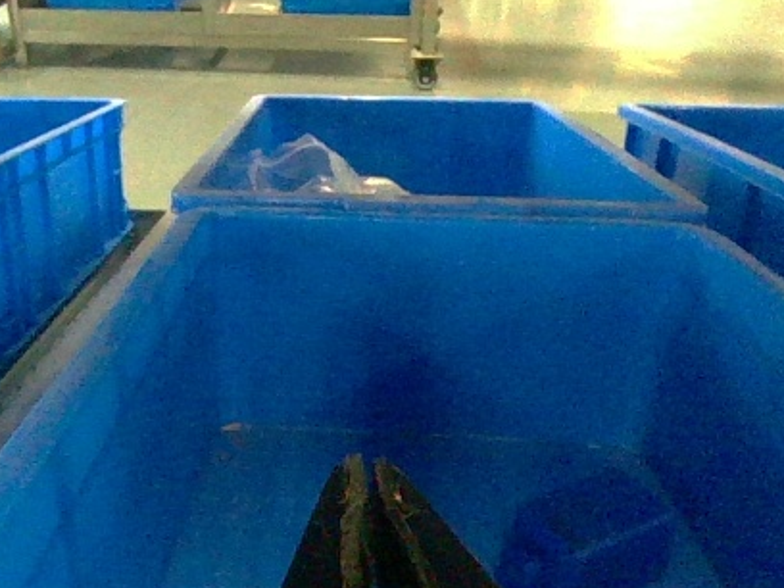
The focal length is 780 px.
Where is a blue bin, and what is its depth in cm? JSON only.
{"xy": [521, 150], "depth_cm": 90.8}
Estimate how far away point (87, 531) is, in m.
0.284
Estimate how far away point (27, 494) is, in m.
0.234
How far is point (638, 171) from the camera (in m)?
0.587
